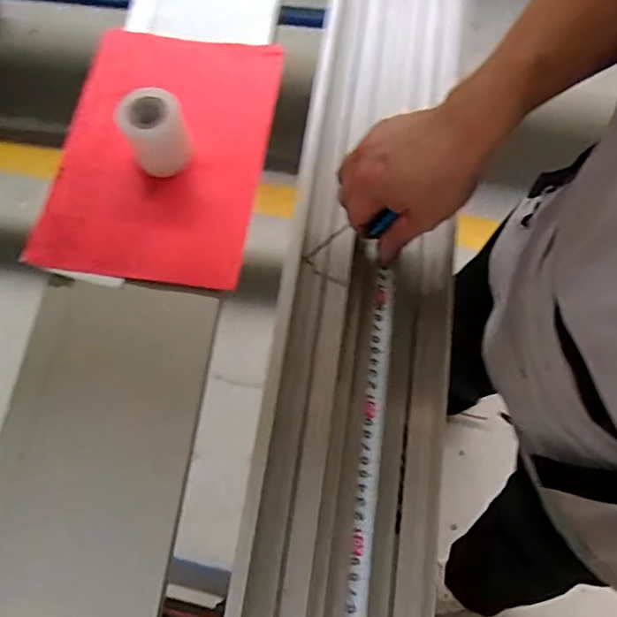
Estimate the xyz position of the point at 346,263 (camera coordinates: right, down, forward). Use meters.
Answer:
(0.036, -0.043, 0.526)

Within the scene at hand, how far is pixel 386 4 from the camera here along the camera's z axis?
2.164 ft

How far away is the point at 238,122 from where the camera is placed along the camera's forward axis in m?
0.59

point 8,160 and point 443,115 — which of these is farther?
point 8,160

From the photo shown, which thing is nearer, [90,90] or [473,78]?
[473,78]

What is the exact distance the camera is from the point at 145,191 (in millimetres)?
559

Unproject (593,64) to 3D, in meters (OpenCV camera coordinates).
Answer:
(0.211, -0.180, 0.404)

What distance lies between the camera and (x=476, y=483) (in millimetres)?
1320

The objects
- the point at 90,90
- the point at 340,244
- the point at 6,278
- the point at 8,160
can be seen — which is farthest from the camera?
the point at 8,160

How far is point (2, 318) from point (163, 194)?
1.13 m

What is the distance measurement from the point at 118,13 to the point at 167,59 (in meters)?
1.09

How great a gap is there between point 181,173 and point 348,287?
0.689 feet

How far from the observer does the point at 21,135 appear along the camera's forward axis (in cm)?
179.8

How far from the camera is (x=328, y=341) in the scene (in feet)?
1.75

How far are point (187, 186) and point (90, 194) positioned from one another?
3.82 inches

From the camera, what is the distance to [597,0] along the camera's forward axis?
1.221ft

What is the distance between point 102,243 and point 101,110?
0.523ft

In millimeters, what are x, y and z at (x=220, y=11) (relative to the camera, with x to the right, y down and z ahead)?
(-169, -570, 1048)

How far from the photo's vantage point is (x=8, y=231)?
65.60 inches

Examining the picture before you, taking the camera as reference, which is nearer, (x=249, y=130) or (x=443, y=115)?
(x=443, y=115)

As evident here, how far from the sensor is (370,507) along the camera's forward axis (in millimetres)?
405

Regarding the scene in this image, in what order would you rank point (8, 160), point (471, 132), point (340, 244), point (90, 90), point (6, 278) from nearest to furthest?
point (471, 132)
point (340, 244)
point (90, 90)
point (6, 278)
point (8, 160)

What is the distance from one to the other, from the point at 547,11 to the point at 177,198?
0.36m
